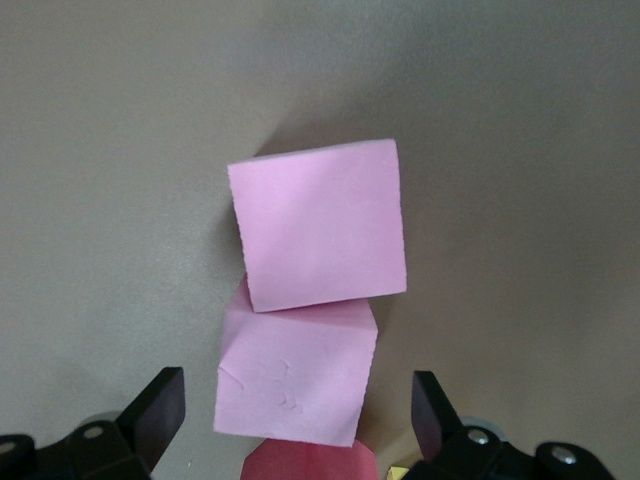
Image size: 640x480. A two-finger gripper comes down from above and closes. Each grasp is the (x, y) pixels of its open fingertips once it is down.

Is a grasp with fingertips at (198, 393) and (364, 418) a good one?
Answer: No

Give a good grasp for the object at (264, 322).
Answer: [[211, 275], [393, 304]]

